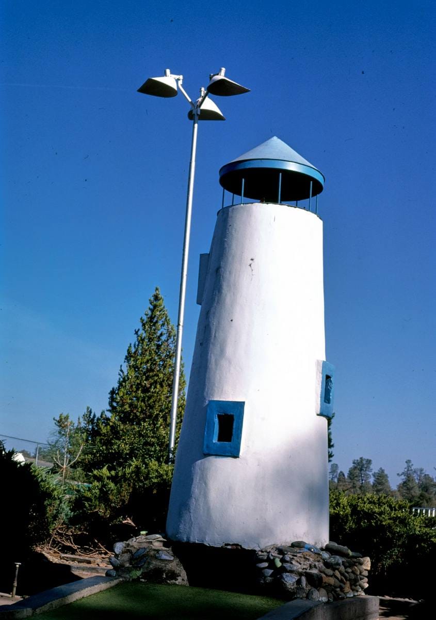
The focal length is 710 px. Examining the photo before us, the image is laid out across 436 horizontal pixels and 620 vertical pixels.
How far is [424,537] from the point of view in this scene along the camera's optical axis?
13.1m

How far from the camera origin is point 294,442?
998 centimetres

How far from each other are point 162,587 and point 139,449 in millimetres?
11151

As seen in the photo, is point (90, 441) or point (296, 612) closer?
point (296, 612)

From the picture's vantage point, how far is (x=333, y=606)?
848 centimetres

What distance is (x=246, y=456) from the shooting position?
387 inches

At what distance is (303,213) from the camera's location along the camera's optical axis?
431 inches

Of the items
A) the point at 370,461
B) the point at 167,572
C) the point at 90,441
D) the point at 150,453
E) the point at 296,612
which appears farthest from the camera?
the point at 370,461

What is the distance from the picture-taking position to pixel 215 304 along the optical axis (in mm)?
10680

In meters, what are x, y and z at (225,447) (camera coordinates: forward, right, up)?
(9.89, 0.10, -1.90)

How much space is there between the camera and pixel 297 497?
9.81 metres

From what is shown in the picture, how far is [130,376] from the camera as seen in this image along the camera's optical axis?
27.1 meters

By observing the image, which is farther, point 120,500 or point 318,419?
point 120,500

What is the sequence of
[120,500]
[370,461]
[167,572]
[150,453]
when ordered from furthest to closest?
[370,461] → [150,453] → [120,500] → [167,572]

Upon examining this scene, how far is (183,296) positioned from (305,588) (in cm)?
881

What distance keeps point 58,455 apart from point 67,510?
507 centimetres

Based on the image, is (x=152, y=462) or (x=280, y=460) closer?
(x=280, y=460)

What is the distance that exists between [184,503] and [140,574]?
1109 mm

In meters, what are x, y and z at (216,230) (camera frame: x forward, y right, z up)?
(11.22, -0.02, 1.26)

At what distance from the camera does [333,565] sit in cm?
932

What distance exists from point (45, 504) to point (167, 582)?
6.26 m

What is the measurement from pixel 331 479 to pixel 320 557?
49.5m

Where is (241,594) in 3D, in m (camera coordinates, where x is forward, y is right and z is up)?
(9.04, 0.29, -3.61)
